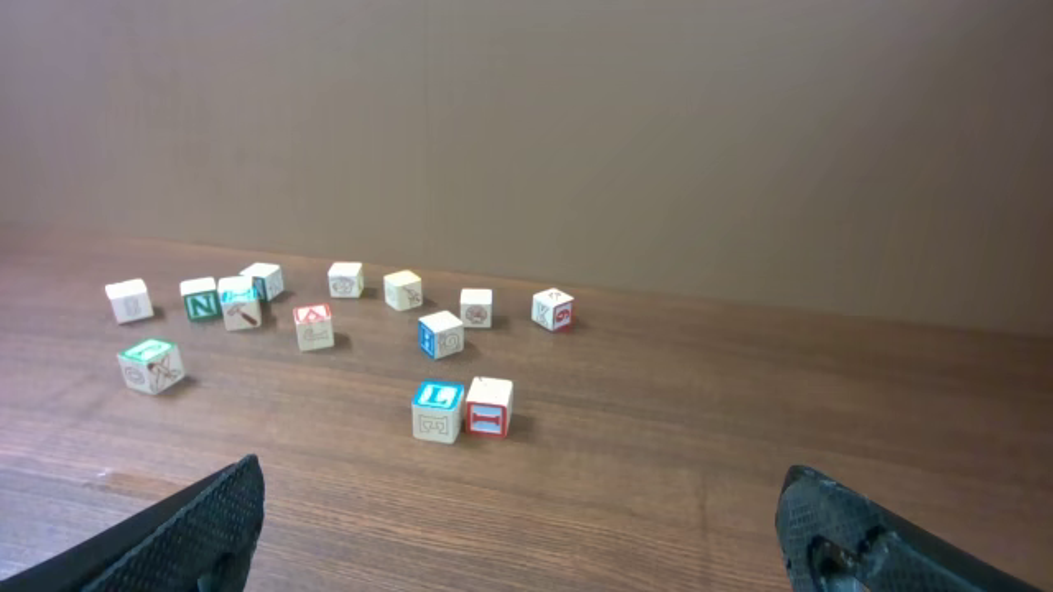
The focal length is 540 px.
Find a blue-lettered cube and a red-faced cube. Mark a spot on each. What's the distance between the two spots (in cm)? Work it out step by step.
Blue-lettered cube: at (440, 395), depth ≈ 37.9 cm
Red-faced cube: at (487, 413), depth ≈ 37.9 cm
Gap across the image ≈ 3.6 cm
Depth gap = 37.9 − 37.9 = 0.0 cm
Distance = √(gap across the image² + depth gap²) = √(3.6² + 0.0²) = 3.6 cm
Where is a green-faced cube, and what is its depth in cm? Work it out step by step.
Position in the image: (199, 293)
Edge pixels: (196, 280), (204, 320)
Size in pixels = √((204 − 196)² + (320 − 280)²) = 41 px
Real size ≈ 4.0 cm
Depth = focal length × real size ÷ size in pixels = 540 × 4.0 ÷ 41 = 52.7 cm
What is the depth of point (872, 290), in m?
0.58
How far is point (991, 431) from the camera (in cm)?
41.9
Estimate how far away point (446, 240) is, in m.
0.64
